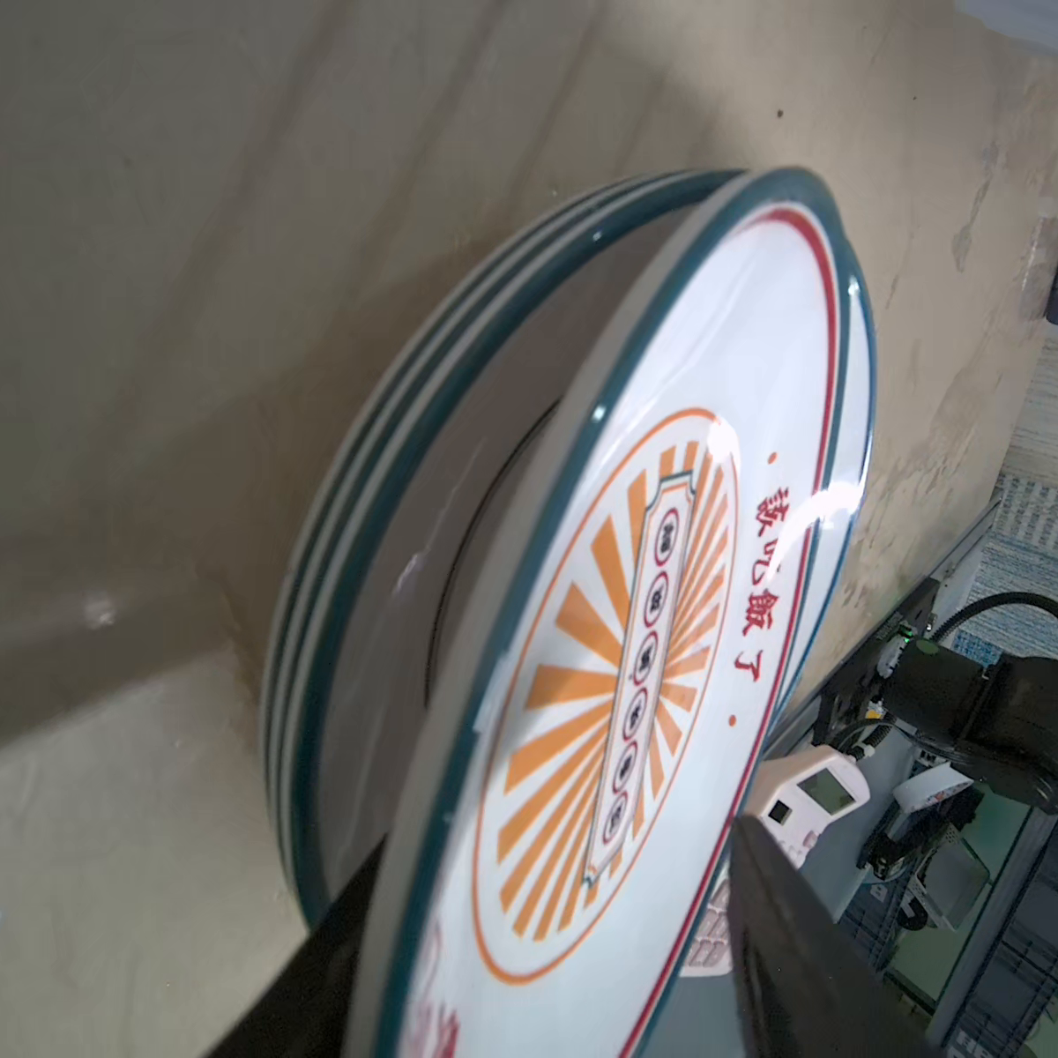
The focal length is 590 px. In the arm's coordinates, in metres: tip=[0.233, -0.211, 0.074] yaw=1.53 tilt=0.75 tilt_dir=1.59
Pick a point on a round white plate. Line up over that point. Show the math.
Round white plate: at (646, 600)
Where the gripper would land: (506, 783)
Offset right in the image: about 0.049 m
Offset up in the image: about 0.010 m
Image right, in the arm's axes = (cos(yaw), sin(yaw)) = (cos(1.53), sin(1.53)) = (0.041, 0.999)
Image up, in the arm's axes = (-sin(yaw), cos(yaw)) = (-0.999, 0.041)
Move = offset right * image right + offset up * image up = 0.049 * (0.041, 0.999) + 0.010 * (-0.999, 0.041) = (-0.008, 0.049) m
Target = tip + move = (0.233, -0.211) + (-0.008, 0.049) = (0.225, -0.162) m
Distance to move = sqrt((-0.008)^2 + 0.049^2) = 0.050 m
Lined up before the move (within 0.02 m)? 0.050 >= 0.02, so no
